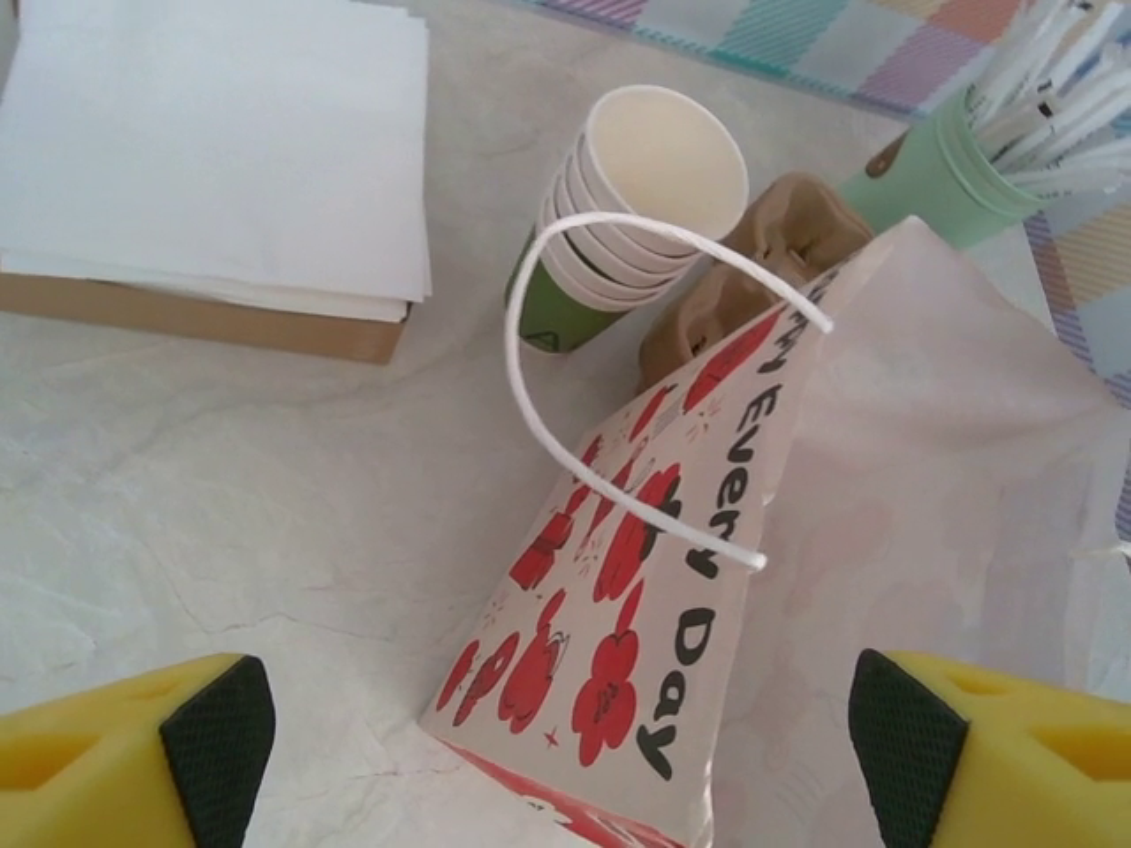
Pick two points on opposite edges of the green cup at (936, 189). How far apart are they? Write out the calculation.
Actual size ≈ 9.6 cm
Endpoints: (901, 137), (973, 242)
Size in the image = √((973 - 901)² + (242 - 137)²) = 127 px
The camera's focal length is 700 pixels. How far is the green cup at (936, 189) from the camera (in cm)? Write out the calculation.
Distance = focal length × actual size / size in the image = 700 × 9.6 / 127 = 52.9 cm
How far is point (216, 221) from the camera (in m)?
0.35
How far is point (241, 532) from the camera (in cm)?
36.7
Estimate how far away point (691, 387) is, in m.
0.29
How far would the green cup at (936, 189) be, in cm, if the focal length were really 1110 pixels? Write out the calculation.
Distance = focal length × actual size / size in the image = 1110 × 9.6 / 127 = 83.9 cm
